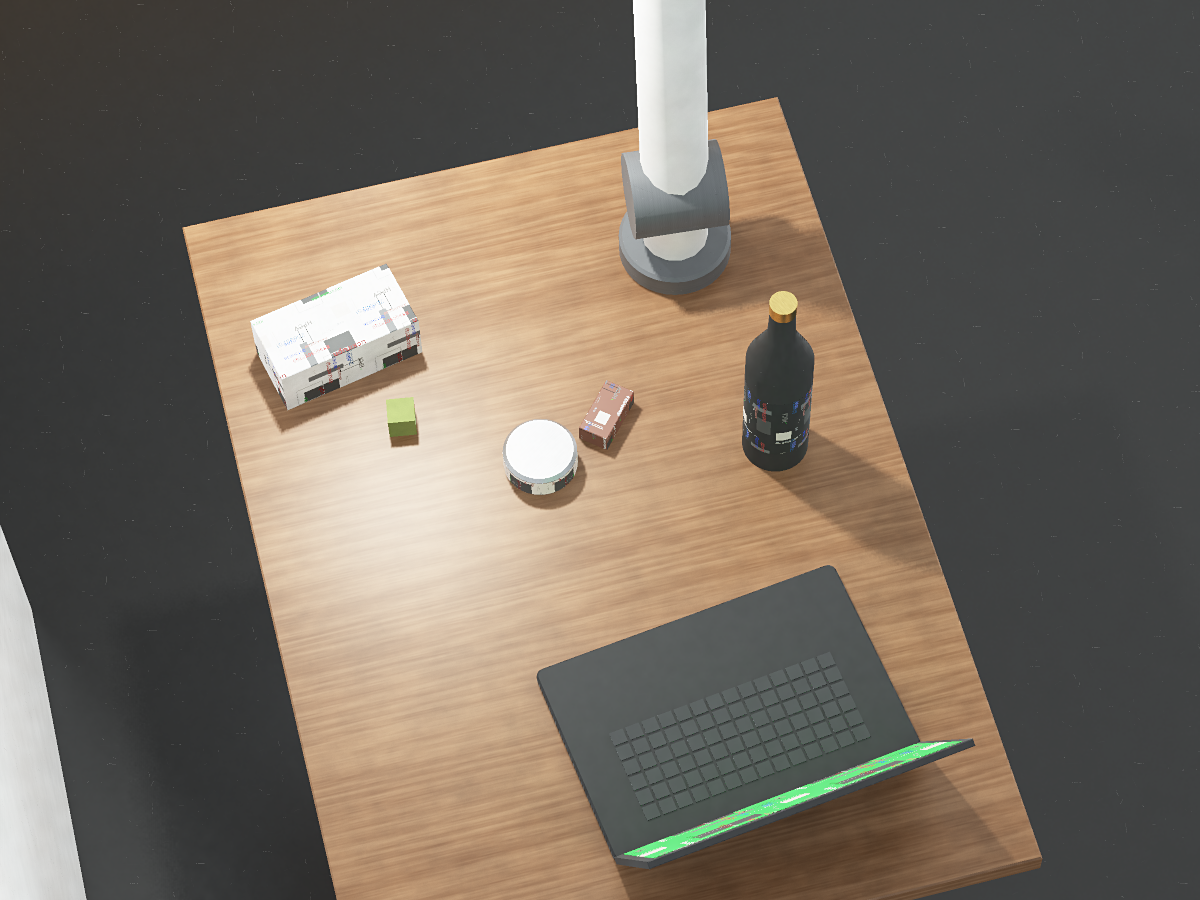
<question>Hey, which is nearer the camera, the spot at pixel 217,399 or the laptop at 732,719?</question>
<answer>the laptop at 732,719</answer>
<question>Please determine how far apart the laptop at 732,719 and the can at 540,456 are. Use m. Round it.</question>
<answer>0.4 m</answer>
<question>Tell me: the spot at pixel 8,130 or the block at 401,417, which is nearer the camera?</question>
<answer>the block at 401,417</answer>
